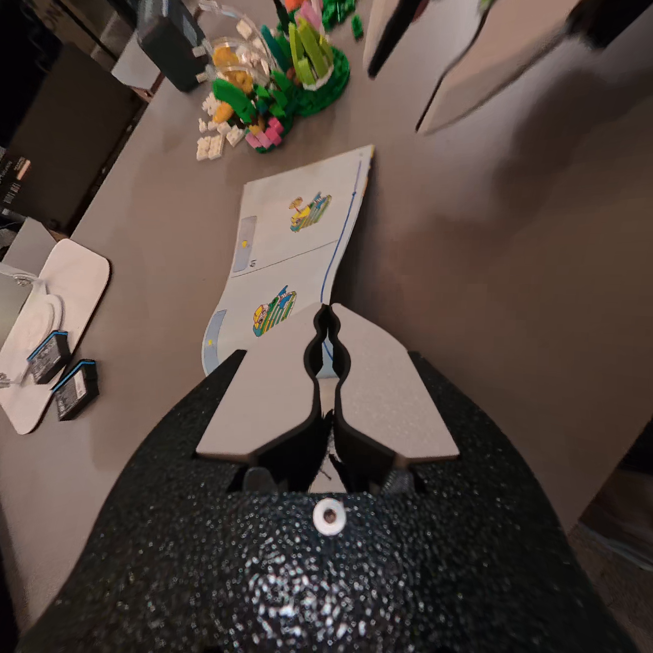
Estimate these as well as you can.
**What distance separates the partly built green lego plant at (x=282, y=88) from the camera? A rough figure will do.**
around 23 cm

**Tell me the distance between the surface at (x=144, y=581) and the open instruction booklet at (x=289, y=240). A rough figure will do.**
around 21 cm

**Estimate the distance between the camera and the open instruction booklet at (x=289, y=240). A rough figure will do.**
around 22 cm

**The surface at (x=618, y=633) is how far from the camera? A rough figure will do.**
around 4 cm

**Which is more close to camera, the surface at (x=159, y=145) or the surface at (x=466, y=477)?**
the surface at (x=466, y=477)

**Say which is more distant from the camera: the surface at (x=35, y=498) or the surface at (x=493, y=317).**
the surface at (x=35, y=498)

**I need to know which of the surface at (x=490, y=227) and the surface at (x=144, y=581) is farther from the camera.**
the surface at (x=490, y=227)

